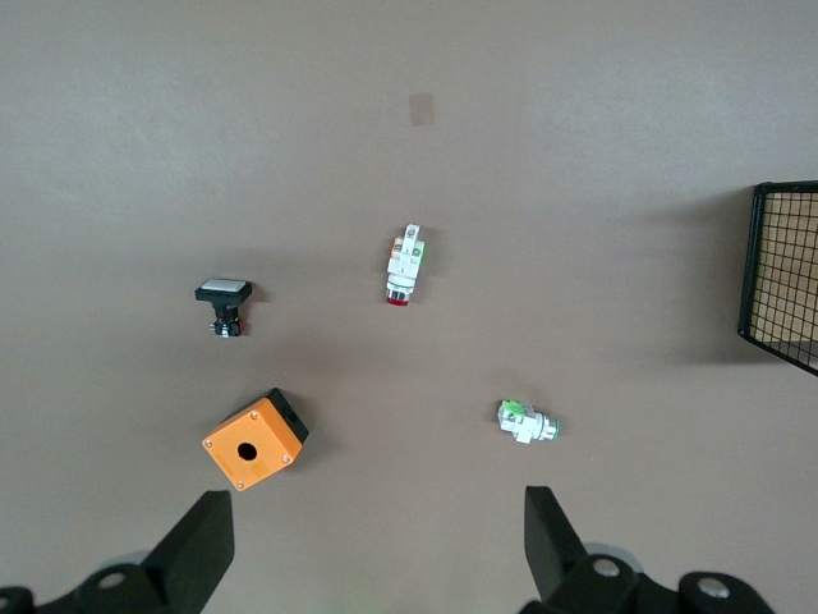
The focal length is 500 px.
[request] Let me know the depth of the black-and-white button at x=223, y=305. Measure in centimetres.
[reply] 52.0
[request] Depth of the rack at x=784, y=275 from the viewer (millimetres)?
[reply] 468
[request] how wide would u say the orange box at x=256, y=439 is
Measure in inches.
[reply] 3.9
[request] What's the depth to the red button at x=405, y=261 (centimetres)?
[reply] 49.3
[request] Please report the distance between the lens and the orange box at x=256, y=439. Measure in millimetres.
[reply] 525
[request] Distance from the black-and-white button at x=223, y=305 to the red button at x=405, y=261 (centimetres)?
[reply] 19.9
